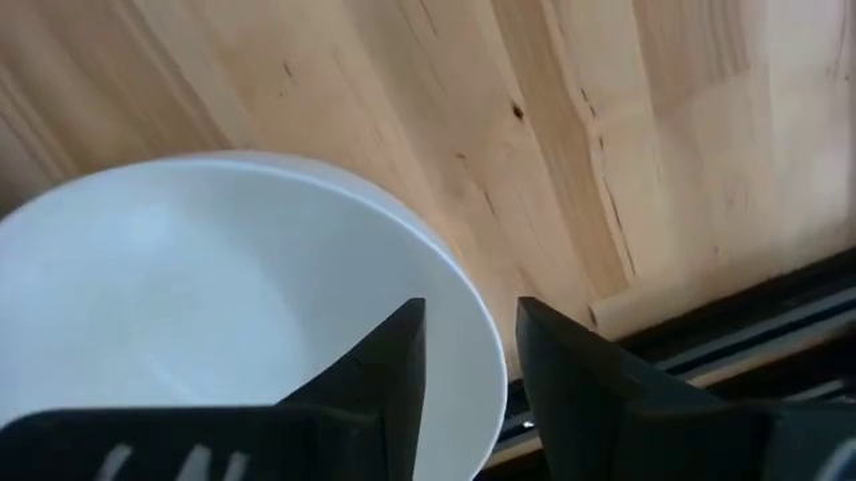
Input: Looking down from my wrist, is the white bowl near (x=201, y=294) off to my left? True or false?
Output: true
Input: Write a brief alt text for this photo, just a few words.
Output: Gripper at the rim of a white bowl
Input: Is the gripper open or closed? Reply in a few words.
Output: It is open.
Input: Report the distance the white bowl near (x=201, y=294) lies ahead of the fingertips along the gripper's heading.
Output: 0.057 m from the fingertips.
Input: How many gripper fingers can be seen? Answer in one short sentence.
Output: Two gripper fingers can be seen.
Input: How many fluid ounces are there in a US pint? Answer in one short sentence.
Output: There are 16 US fluid ounces in a US pint.
